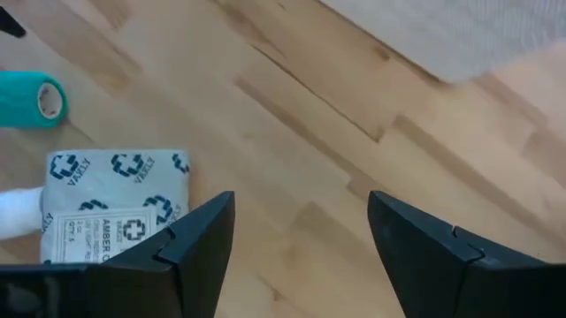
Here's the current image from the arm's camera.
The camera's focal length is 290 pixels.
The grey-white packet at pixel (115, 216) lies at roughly 9.2 inches from the camera.
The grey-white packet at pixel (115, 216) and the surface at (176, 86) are 5.5 inches apart.
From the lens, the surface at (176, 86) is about 11.7 inches away.
